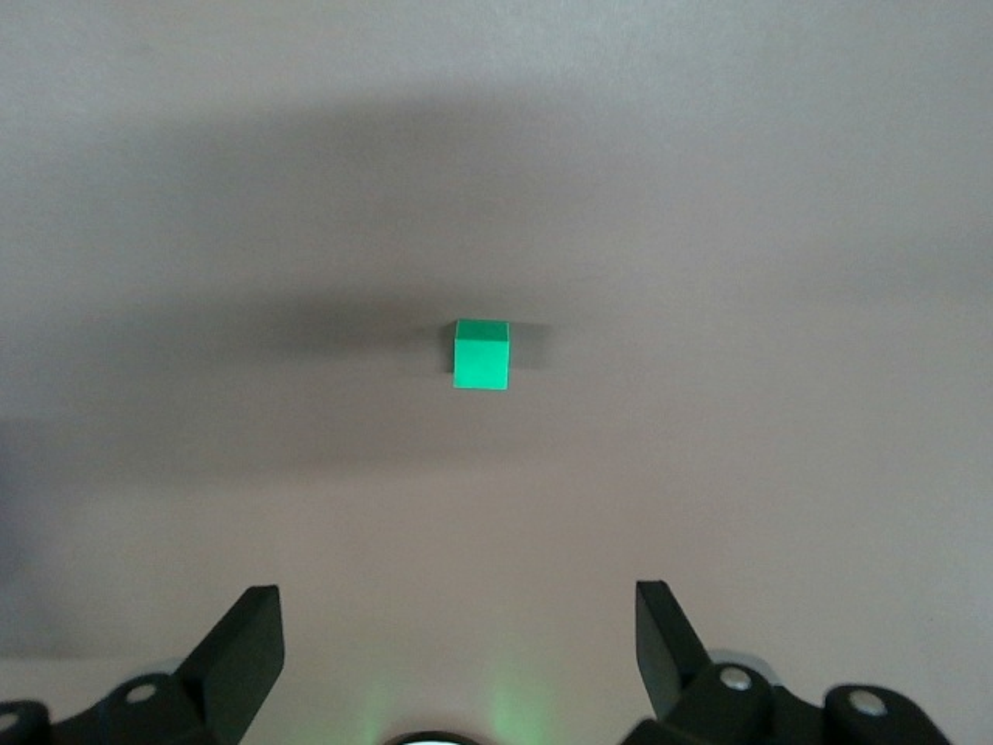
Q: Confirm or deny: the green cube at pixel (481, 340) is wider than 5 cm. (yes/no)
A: No
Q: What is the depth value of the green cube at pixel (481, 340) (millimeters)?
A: Close to 385 mm.
